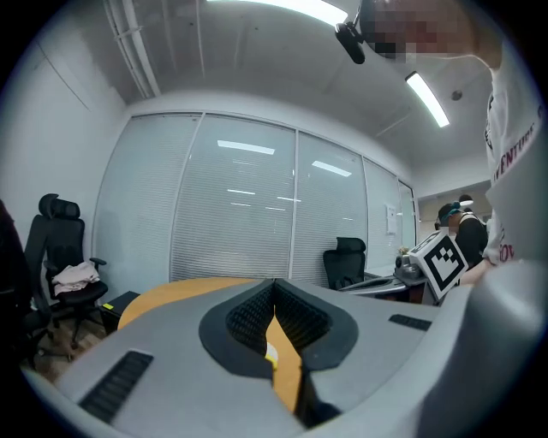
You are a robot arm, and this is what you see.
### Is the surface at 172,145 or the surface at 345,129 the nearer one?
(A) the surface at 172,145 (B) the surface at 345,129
A

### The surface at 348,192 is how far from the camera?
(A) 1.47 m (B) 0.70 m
A

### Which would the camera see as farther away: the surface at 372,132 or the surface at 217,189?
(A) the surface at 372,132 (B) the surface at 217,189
A

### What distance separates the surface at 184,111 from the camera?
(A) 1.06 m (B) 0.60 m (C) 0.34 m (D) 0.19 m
A

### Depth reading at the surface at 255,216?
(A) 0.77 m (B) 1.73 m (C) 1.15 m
C

